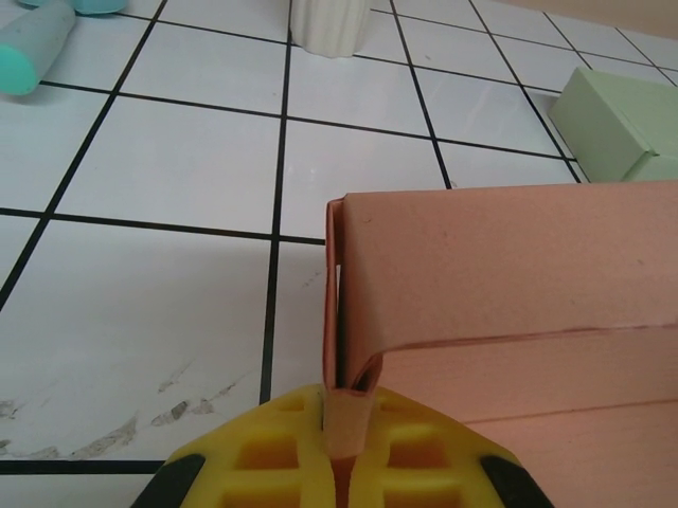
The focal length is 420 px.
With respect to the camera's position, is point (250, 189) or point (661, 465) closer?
point (661, 465)

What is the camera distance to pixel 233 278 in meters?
0.18

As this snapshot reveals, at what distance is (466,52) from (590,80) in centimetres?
12.5

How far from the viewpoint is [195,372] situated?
15.2 centimetres

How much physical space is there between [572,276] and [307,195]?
169 mm

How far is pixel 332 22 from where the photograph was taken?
0.30m

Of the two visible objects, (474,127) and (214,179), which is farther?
(474,127)

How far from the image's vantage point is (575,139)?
0.976 feet

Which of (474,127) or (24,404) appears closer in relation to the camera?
(24,404)

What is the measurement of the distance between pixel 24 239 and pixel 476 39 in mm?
405

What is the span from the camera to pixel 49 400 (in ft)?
0.45

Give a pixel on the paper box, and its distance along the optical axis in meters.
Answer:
[510, 265], 0.066 meters

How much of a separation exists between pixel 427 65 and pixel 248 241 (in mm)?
245

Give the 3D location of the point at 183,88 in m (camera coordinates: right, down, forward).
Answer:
(-0.096, -0.105, 0.260)

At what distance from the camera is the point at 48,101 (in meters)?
0.23

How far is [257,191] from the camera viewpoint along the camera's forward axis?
21.6 centimetres

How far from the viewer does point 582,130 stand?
0.29m

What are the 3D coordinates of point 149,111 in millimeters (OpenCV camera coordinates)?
(-108, -83, 239)
